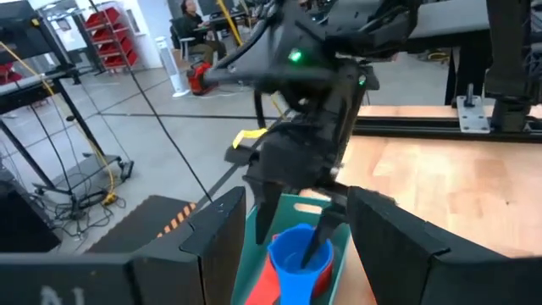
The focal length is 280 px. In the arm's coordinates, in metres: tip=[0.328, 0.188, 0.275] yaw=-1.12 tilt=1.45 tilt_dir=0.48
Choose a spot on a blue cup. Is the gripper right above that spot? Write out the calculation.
Blue cup: at (286, 249)
Where the gripper would land: below the image
Gap right in the image ~ -0.042 m
Gap up in the image ~ 0.189 m
Image right, in the arm's axes = (cos(yaw), sin(yaw)) = (cos(-1.12), sin(-1.12)) = (0.436, -0.900)
Image up, in the arm's axes = (-sin(yaw), cos(yaw)) = (0.900, 0.436)
Move = gap right * image right + gap up * image up = -0.042 * (0.436, -0.900) + 0.189 * (0.900, 0.436) = (0.152, 0.120) m
Target = tip + move = (0.328, 0.188) + (0.152, 0.120) = (0.480, 0.308) m
Distance to move = sqrt(0.152**2 + 0.120**2) = 0.194 m
Lined up (within 0.02 m)? 0.194 >= 0.02, so no
